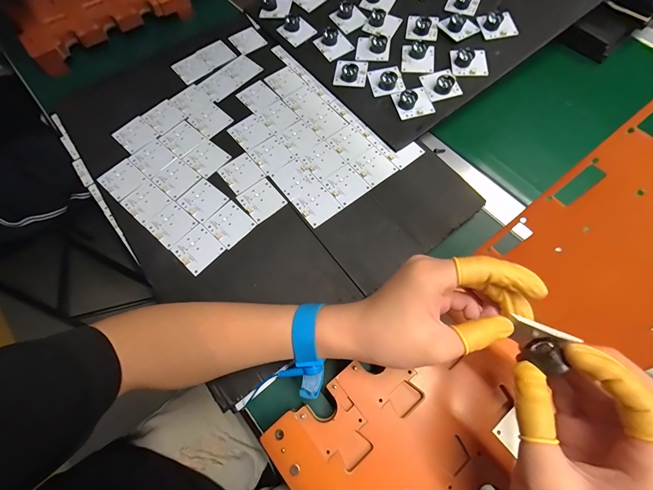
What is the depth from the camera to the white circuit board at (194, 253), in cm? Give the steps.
Edges: (182, 263), (212, 235)
Actual size across the line of sight ≈ 4.6 cm
Size in the image = √((212 - 182)² + (263 - 235)²) = 41 px
Focal length ≈ 300 px
Depth = focal length × actual size / size in the image = 300 × 4.6 / 41 = 33.7 cm
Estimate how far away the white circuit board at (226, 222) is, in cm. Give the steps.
Edges: (215, 237), (244, 211)
Actual size across the line of sight ≈ 4.5 cm
Size in the image = √((244 - 215)² + (237 - 211)²) = 39 px
Depth = focal length × actual size / size in the image = 300 × 4.5 / 39 = 34.6 cm
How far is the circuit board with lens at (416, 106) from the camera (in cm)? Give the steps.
Edges: (396, 109), (429, 98)
Actual size across the line of sight ≈ 4.6 cm
Size in the image = √((429 - 396)² + (109 - 98)²) = 35 px
Depth = focal length × actual size / size in the image = 300 × 4.6 / 35 = 39.4 cm
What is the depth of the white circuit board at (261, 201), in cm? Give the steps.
Edges: (247, 212), (276, 189)
Actual size across the line of sight ≈ 4.4 cm
Size in the image = √((276 - 247)² + (212 - 189)²) = 37 px
Depth = focal length × actual size / size in the image = 300 × 4.4 / 37 = 35.7 cm
